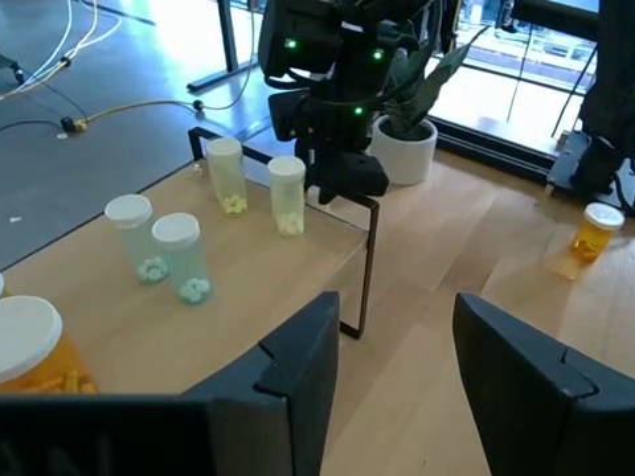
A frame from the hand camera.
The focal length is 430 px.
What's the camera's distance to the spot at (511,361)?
7.0 centimeters

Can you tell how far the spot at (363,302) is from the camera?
41.6 centimeters

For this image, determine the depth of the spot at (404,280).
51.9 centimeters

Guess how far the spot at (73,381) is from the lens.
24.3 centimeters

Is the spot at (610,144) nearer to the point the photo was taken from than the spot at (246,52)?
yes

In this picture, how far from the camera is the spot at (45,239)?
187.2 centimeters

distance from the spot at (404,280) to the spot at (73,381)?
36.6 centimeters

